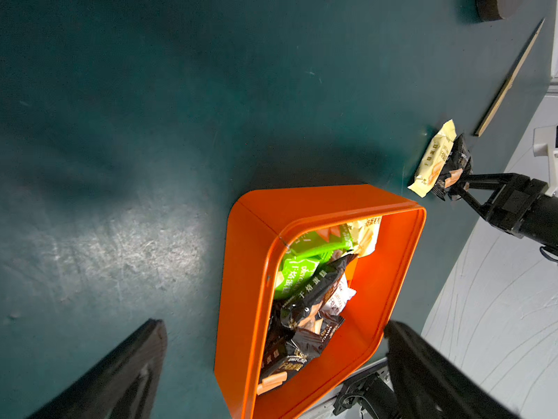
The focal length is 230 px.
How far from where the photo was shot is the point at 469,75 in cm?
30.2

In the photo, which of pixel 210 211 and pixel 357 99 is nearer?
pixel 210 211

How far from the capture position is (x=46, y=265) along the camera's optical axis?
0.372 ft

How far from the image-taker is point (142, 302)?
150 millimetres

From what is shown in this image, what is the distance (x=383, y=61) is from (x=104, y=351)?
289mm

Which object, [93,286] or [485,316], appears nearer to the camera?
[93,286]

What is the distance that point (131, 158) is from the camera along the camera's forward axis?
0.389 ft

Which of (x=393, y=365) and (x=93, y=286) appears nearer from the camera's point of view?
(x=393, y=365)

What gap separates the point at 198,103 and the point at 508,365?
0.83 metres

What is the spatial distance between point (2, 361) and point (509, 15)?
51.2 centimetres

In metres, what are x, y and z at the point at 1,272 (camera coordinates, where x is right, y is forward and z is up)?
(-0.126, 0.105, -0.027)

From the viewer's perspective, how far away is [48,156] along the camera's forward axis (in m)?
0.10

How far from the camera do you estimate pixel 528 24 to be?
1.168 feet

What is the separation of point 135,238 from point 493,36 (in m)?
0.46

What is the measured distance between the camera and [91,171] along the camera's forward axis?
0.11m

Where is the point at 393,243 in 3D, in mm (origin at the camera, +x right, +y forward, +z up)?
(122, 253, -33)

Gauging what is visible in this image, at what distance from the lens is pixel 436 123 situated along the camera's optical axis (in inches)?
11.68

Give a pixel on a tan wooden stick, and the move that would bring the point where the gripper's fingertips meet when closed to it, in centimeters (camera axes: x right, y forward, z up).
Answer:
(510, 80), offset (37.6, 28.4, 24.4)
